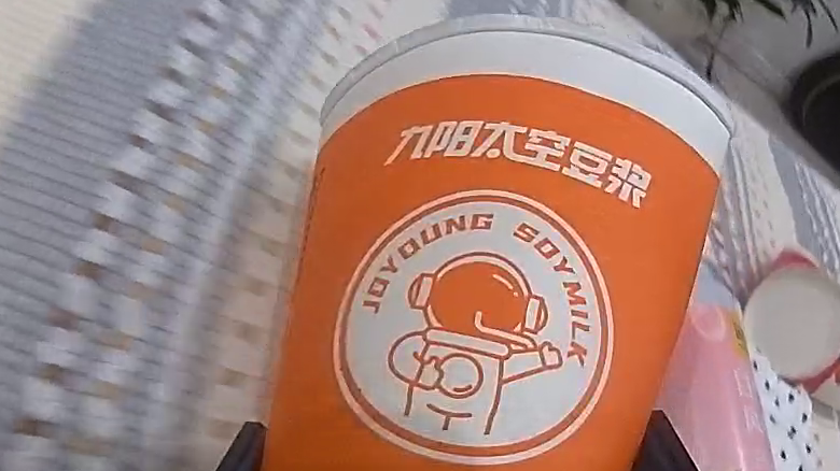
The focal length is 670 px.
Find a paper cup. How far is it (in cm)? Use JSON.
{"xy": [513, 181], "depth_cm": 9.5}
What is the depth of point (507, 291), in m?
0.091
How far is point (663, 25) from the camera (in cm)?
133.2
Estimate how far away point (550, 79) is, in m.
0.100
